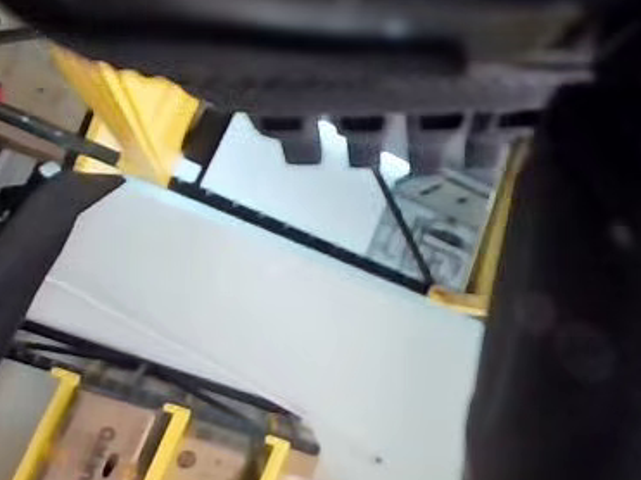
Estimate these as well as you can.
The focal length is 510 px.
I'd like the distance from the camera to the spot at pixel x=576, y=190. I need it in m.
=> 0.046
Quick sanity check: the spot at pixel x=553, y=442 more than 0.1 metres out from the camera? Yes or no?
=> no
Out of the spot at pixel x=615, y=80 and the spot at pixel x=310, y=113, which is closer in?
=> spot at pixel x=615, y=80
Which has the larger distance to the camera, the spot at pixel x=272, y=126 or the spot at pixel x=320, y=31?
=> spot at pixel x=272, y=126
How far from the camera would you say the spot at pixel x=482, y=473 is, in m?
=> 0.063
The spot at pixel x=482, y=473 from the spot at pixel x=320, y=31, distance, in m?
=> 0.054
